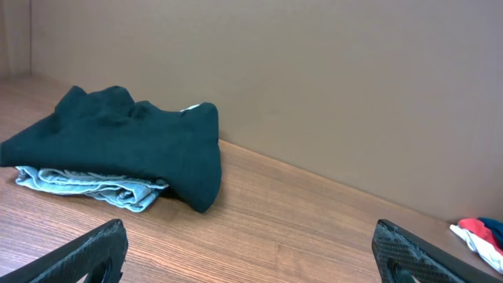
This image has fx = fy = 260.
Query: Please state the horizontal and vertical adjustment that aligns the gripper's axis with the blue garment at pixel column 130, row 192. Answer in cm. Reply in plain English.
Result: Move the gripper 17 cm left and 14 cm down.
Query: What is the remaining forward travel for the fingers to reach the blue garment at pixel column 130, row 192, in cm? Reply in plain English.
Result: 21 cm ahead.
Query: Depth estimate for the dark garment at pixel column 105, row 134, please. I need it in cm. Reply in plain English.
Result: Its depth is about 38 cm.
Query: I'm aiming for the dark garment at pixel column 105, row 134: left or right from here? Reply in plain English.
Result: It's left for the dark garment at pixel column 105, row 134.
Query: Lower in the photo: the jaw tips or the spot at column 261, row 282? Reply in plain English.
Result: The spot at column 261, row 282 is lower in the photo.
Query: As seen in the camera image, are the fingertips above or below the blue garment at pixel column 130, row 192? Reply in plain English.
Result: In the camera image, the fingertips are below the blue garment at pixel column 130, row 192.
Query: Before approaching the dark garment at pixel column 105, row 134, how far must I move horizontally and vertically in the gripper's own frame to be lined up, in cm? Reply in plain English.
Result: Move 22 cm left and 8 cm down.
